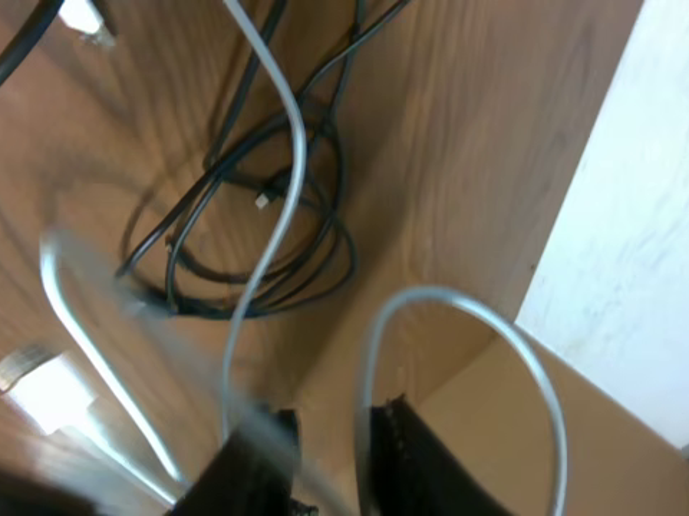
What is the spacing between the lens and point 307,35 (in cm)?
25.9

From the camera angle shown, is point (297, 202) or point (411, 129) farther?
point (411, 129)

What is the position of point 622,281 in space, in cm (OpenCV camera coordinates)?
(42.6, 3.6, 73.6)

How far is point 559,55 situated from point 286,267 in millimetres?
331

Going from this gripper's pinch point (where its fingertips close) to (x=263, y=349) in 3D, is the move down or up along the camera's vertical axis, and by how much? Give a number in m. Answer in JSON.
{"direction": "down", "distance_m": 0.052}

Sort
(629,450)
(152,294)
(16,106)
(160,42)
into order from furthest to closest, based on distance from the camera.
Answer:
(629,450)
(152,294)
(160,42)
(16,106)

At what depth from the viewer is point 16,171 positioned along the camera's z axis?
202mm

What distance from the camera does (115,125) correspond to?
0.220m

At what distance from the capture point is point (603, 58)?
0.520 meters

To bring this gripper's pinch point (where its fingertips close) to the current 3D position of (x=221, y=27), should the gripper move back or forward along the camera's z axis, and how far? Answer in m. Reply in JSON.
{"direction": "forward", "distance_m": 0.130}

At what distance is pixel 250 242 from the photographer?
334 millimetres

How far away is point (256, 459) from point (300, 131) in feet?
0.829

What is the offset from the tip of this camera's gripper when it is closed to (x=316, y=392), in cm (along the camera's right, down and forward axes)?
(-3.0, 13.3, 48.6)

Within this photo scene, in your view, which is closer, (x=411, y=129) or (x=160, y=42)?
(x=160, y=42)

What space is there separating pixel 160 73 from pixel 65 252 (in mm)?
109

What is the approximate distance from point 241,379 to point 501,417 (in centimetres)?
63.6

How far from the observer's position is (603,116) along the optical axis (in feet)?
2.010

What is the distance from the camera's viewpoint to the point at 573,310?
857mm

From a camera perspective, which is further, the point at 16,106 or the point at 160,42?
the point at 160,42

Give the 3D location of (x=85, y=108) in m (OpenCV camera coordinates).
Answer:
(-0.119, -0.069, 0.206)

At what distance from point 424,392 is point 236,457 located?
0.889 m

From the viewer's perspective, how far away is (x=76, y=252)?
0.812ft

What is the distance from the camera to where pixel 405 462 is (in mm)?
65

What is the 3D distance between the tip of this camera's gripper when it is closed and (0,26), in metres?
0.189

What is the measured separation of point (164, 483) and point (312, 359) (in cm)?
20.1

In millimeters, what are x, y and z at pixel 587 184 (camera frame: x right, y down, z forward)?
(348, -106, 687)

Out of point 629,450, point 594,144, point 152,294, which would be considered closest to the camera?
point 152,294
